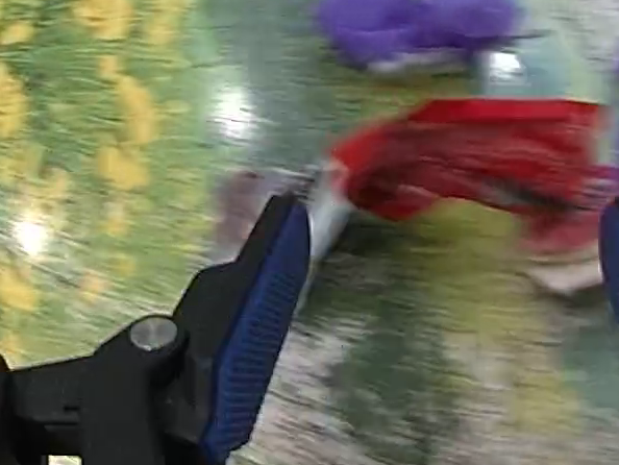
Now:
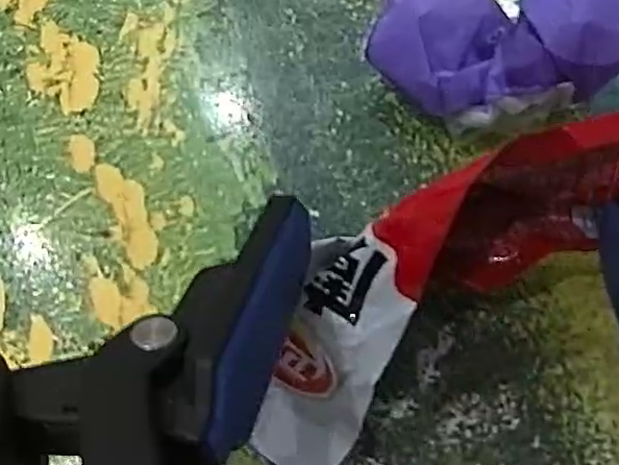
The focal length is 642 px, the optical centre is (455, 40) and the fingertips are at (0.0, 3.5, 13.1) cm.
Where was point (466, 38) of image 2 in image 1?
[381, 11]
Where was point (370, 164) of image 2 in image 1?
[321, 109]
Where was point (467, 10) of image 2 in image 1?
out of view
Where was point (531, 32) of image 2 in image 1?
[428, 9]
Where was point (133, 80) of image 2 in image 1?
[153, 23]
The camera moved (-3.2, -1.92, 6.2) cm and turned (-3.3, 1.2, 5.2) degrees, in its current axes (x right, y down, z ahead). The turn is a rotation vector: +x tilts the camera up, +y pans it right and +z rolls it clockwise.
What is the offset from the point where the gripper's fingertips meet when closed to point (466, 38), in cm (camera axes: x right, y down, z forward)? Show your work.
Match in image 1: (381, 11)
Lens distortion: small
Corrected for the turn = (381, 11) rotated by (3.3, -1.2, -5.2) degrees = (363, -19)
Shift in x = 363 - 466 = -103 px
Pixels from centre = 363 - 455 = -92 px
Depth = (focal length * move right - pixels from centre * move ahead) / shift = (642 * (-3.2) - (-92) * 6.2) / (-103) = (-2054.4 - (-570.4)) / (-103) = -1484 / (-103) = 14.4 cm
Right of the camera = (x - centre x) * depth / focal length = (466 - 455) * 14.4 / 642 = 0.2 cm
Down from the camera = (y - centre y) * depth / focal length = (38 - 40) * 14.4 / 642 = 0.0 cm
From the fingertips = (right, down, depth) - fingertips = (0.2, 0.0, 14.4) - (0.0, 3.5, 13.1) = (0.2, -3.5, 1.3) cm
If I closed now, would that point be between the fingertips? no
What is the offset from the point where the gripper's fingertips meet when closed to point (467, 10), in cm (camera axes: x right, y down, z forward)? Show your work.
Match in image 1: out of view, so can't triangulate
Depth by eye: about 14.9 cm
Right of the camera = (x - centre x) * depth / focal length = (467 - 455) * 14.9 / 642 = 0.3 cm
Down from the camera = (y - centre y) * depth / focal length = (10 - 40) * 14.9 / 642 = -0.7 cm
From the fingertips = (right, down, depth) - fingertips = (0.3, -0.7, 14.9) - (0.0, 3.5, 13.1) = (0.3, -4.2, 1.8) cm
If I closed now, would that point be between the fingertips? no
